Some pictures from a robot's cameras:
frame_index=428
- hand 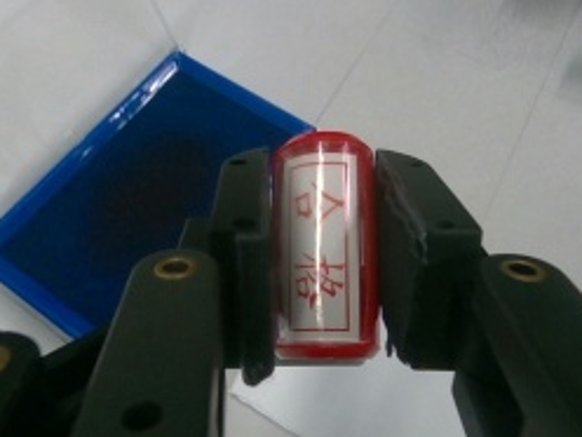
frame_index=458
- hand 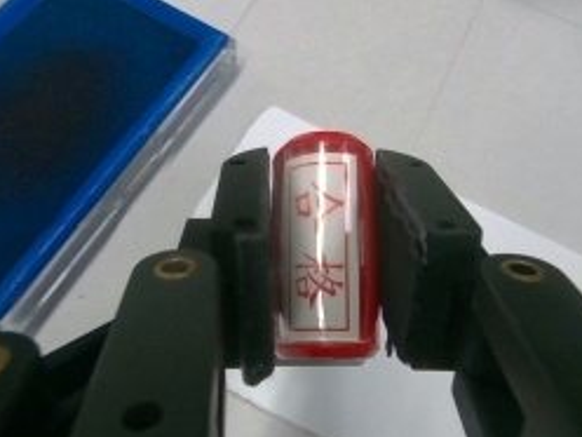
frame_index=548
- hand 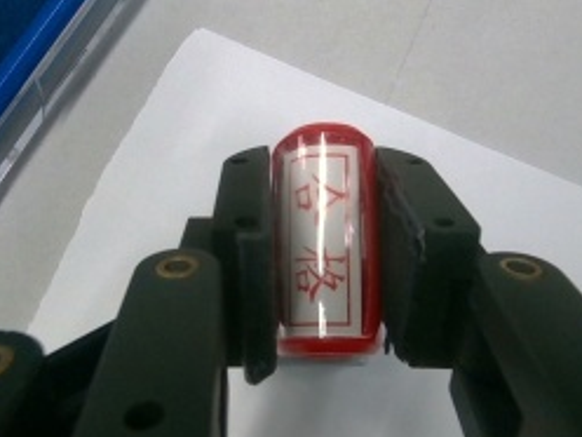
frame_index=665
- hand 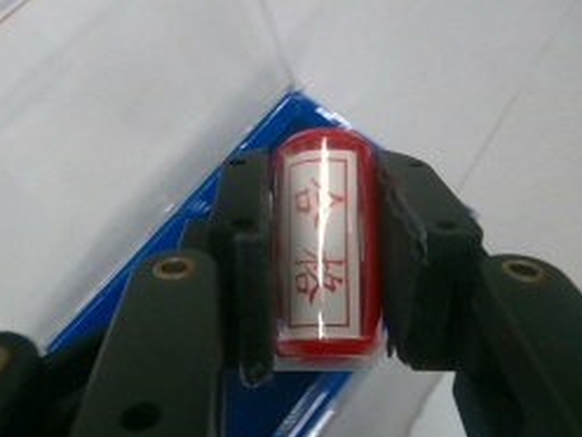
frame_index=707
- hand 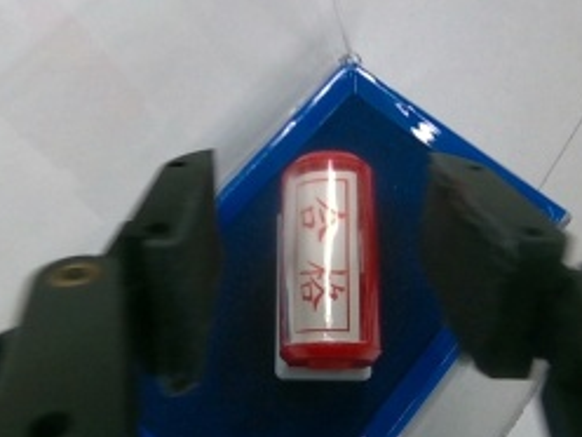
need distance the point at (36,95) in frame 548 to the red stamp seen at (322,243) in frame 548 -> Looks like 92 mm.
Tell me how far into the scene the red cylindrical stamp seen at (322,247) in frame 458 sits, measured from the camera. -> About 103 mm.
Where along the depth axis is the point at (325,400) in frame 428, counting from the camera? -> Maybe 193 mm.
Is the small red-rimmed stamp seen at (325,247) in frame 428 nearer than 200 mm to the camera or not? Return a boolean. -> True
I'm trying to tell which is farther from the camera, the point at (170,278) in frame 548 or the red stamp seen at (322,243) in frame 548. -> Farther: the red stamp seen at (322,243) in frame 548
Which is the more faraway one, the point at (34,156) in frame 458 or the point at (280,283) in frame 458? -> Farther: the point at (34,156) in frame 458
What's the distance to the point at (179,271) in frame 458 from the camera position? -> Its depth is about 81 mm.
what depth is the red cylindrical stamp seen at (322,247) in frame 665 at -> About 103 mm from the camera.
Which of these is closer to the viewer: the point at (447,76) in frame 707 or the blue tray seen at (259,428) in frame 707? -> The blue tray seen at (259,428) in frame 707 is nearer the lens.
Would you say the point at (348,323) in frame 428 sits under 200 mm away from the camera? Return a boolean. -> True
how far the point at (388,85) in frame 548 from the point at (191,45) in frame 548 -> That's roughly 59 mm.
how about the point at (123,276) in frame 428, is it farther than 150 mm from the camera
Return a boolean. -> True
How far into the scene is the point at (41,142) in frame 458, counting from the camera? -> It's 183 mm away.
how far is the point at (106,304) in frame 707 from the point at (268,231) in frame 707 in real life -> Straight line: 83 mm.
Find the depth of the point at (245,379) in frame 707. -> I'd say 136 mm.
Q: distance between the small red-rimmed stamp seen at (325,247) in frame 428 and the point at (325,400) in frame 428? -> About 111 mm, straight-line.
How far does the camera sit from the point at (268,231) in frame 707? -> It's 151 mm away.
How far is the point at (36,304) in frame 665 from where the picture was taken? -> Somewhere near 185 mm.
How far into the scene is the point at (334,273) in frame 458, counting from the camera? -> It's about 102 mm away.
